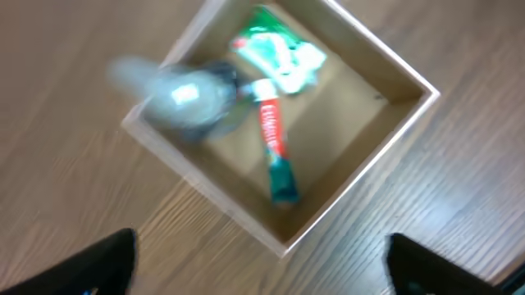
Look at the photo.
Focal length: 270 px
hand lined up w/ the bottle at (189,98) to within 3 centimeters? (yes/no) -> No.
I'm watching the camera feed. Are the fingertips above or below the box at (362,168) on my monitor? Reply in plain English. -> In the photo, the fingertips are below the box at (362,168).
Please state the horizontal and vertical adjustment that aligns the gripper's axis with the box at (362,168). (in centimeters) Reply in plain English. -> In the gripper's frame, pointing the fingers straight at the box at (362,168) calls for a shift of 8.2 centimeters right and 4.0 centimeters down.
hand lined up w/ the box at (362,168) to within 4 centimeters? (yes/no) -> No.
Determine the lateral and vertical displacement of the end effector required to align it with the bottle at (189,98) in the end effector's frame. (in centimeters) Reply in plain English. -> The alignment correction needed for the bottle at (189,98) in the gripper's own frame is 4.6 centimeters left and 2.7 centimeters up.
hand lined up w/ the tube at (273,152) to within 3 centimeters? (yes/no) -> No.
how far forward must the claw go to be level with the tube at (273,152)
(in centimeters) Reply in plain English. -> The gripper's remaining advance to be level with the tube at (273,152) is 21.1 centimeters.
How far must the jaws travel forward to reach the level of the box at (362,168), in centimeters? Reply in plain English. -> The forward offset of the box at (362,168) from the gripper's fingertips along the gripper's axis is 12.0 centimeters.
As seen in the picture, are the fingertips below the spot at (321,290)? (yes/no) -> No.
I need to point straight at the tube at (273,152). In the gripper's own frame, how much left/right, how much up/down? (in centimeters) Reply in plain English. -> In the tool frame, pointing the fingers straight at the tube at (273,152) calls for a shift of 1.2 centimeters right and 7.0 centimeters down.
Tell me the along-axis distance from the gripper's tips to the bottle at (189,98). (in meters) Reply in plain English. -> Measured along the approach axis, the fingertips are short of the bottle at (189,98) by 0.093 meters.
